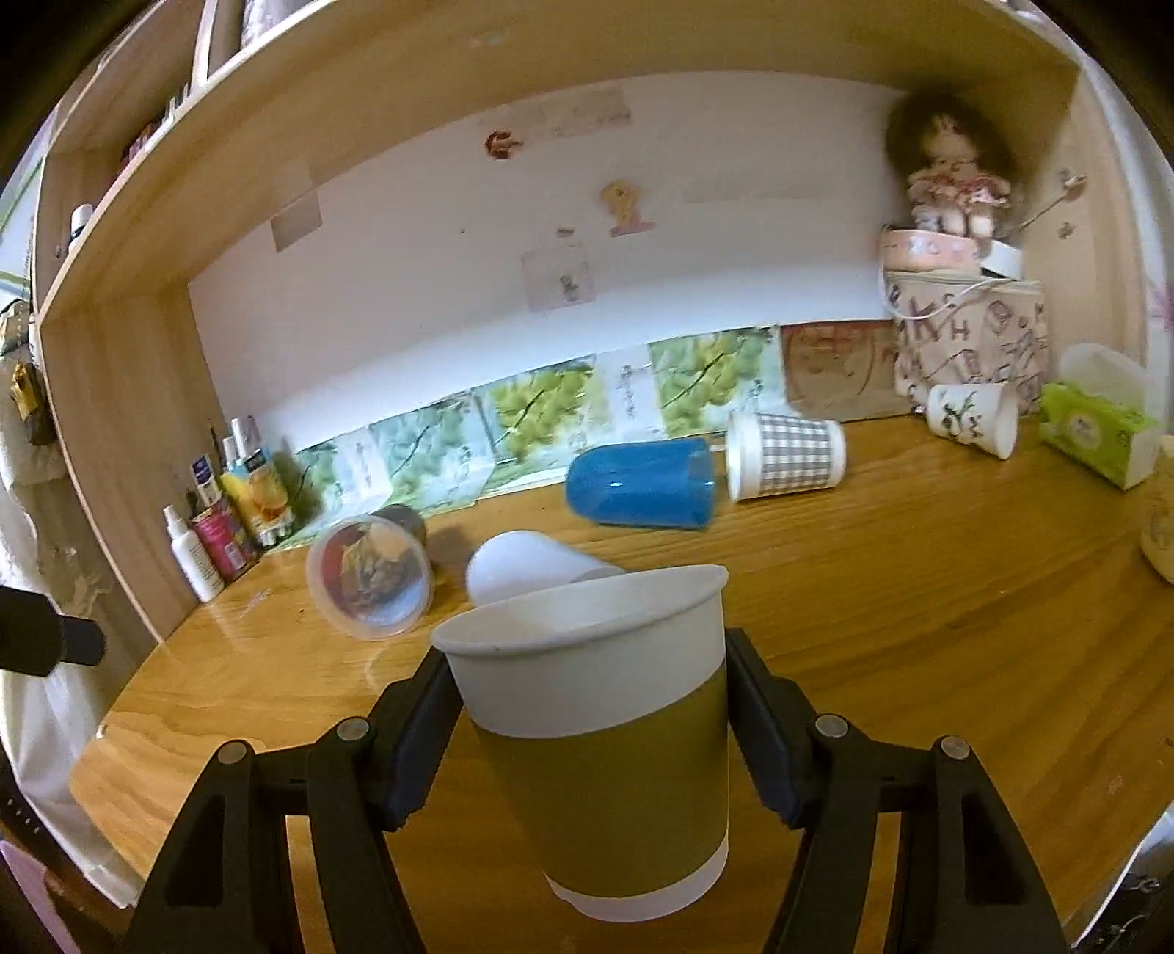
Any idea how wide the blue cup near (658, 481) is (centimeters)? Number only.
5.9
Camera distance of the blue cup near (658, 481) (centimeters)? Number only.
30.4
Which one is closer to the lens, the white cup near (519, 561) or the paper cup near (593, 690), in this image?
paper cup
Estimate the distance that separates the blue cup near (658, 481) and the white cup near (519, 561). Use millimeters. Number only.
116
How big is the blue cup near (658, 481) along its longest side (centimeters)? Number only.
10.7
